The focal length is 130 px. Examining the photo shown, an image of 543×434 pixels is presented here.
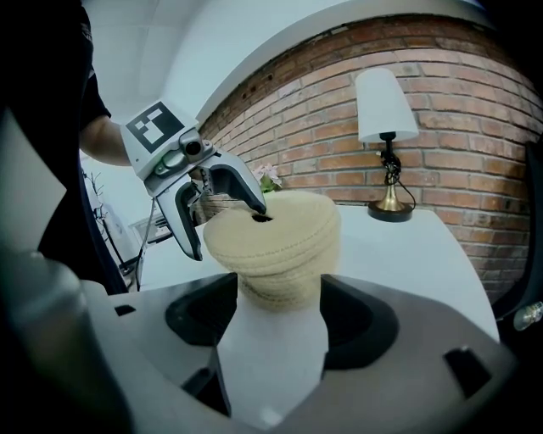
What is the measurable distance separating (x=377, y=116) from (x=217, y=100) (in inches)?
33.96

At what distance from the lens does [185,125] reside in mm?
118

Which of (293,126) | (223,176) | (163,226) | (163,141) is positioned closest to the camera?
(163,141)

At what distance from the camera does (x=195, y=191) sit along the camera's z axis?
0.167 m

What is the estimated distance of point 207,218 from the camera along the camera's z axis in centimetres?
154.1

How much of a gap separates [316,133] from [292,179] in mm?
222

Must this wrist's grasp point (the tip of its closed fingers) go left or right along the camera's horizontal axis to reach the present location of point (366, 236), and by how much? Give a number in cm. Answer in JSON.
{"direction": "right", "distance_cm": 20.0}

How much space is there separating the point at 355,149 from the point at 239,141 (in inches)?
25.25

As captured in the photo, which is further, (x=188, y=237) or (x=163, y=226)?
(x=163, y=226)

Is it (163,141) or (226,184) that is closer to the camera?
(163,141)

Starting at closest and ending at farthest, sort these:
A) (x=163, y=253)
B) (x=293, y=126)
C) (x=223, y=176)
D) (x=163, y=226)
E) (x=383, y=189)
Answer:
(x=223, y=176), (x=163, y=253), (x=383, y=189), (x=293, y=126), (x=163, y=226)

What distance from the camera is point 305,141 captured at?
47.7cm

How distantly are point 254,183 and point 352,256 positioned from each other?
0.203 m

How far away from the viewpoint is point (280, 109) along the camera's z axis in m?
0.485

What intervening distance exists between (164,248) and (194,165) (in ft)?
1.253

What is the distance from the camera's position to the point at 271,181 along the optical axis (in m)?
0.559

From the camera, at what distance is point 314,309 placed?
12.8 centimetres

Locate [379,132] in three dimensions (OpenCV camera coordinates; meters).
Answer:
(0.225, -0.176, 0.205)

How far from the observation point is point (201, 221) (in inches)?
69.99

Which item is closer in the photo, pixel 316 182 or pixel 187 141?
pixel 187 141

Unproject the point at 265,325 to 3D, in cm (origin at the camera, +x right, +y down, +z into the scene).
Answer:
(-1.1, 12.8, 12.1)

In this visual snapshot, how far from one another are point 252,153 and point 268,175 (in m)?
0.249

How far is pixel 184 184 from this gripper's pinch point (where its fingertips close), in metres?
0.141

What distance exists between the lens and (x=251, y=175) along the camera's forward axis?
7.11 inches

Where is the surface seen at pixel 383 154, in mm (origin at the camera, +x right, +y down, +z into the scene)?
(296, -163, 275)

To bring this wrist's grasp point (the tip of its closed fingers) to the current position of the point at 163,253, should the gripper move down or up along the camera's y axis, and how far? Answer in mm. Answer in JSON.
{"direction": "down", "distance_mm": 71}

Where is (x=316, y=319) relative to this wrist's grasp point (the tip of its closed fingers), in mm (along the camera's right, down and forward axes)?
(52, 64, 9)
